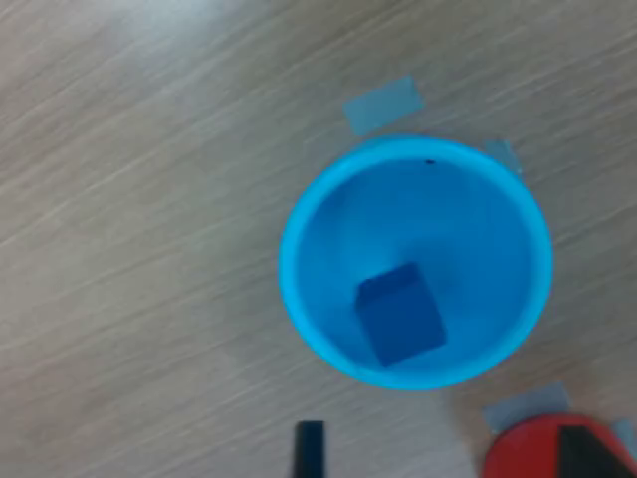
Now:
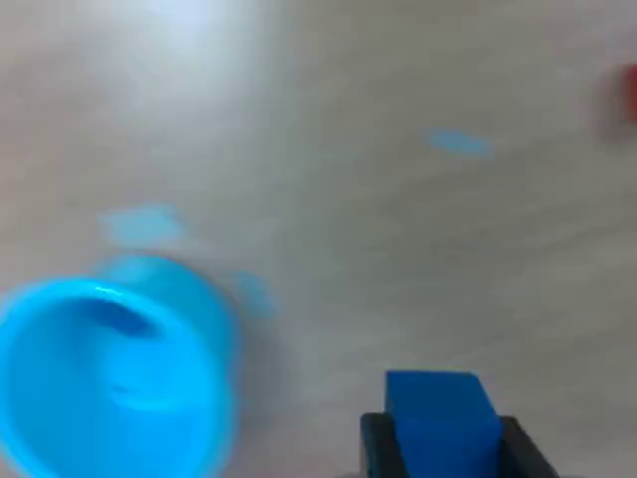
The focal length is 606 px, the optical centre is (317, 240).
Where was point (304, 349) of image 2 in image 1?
[559, 216]
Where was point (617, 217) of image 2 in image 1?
out of view
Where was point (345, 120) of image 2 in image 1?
out of view
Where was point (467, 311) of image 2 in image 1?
out of view
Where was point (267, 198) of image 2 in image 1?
[515, 51]
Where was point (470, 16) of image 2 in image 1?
out of view
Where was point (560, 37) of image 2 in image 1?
out of view
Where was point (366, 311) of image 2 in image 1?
[630, 164]
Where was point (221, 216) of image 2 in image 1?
[463, 80]
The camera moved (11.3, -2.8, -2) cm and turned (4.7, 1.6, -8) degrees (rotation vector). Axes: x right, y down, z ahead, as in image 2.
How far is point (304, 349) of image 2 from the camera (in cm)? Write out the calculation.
In image 1: (559, 216)
Lens distortion: small
With the camera's turn undone = (559, 216) rotated by (-4.7, -1.6, 8) degrees = (538, 298)
Parallax in x = 538 - 304 = 234 px
Pixels from centre = 538 - 317 = 221 px
Depth = (focal length * move right - pixels from centre * move ahead) / parallax = (606 * 11.3 - 221 * (-2)) / 234 = (6847.8 - (-442)) / 234 = 7289.8 / 234 = 31.2 cm
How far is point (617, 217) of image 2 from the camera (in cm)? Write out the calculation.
In image 1: out of view, so can't triangulate
Estimated depth: about 28.7 cm
